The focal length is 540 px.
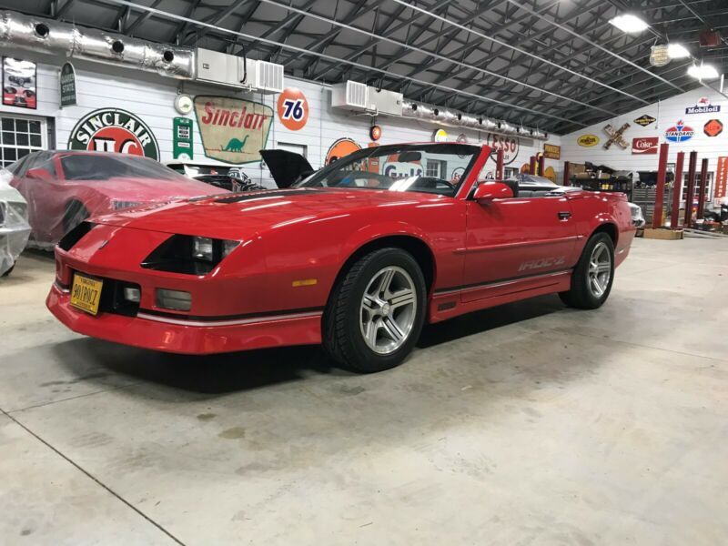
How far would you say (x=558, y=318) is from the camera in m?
3.99

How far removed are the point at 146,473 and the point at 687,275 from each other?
6814mm

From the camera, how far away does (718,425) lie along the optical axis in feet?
7.10

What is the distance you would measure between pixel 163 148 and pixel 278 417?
947 cm

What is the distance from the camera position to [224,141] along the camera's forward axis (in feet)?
37.2

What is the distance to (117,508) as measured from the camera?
1.47 metres

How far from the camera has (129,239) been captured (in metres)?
2.29

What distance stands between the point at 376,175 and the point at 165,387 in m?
1.72

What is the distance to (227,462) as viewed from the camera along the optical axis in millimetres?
1744

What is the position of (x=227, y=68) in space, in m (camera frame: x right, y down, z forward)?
(-2.63, -3.95, 10.52)

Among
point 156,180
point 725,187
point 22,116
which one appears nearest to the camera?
point 156,180

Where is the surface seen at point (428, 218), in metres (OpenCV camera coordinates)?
(0.32, -0.27, 2.74)

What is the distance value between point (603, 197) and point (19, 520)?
415cm

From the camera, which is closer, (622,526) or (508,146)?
(622,526)

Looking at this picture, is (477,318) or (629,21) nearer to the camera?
(477,318)

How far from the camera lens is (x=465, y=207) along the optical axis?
2.95m

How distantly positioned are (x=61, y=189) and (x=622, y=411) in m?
5.31

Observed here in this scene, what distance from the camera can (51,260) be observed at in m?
5.99

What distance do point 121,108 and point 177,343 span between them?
9034 mm

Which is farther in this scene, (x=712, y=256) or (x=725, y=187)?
(x=725, y=187)

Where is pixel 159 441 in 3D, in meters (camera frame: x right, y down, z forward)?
(-0.70, 0.58, 1.87)

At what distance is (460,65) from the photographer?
1441 centimetres

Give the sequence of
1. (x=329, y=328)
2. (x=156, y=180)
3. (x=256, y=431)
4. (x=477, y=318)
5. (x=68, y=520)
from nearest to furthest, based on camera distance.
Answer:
1. (x=68, y=520)
2. (x=256, y=431)
3. (x=329, y=328)
4. (x=477, y=318)
5. (x=156, y=180)
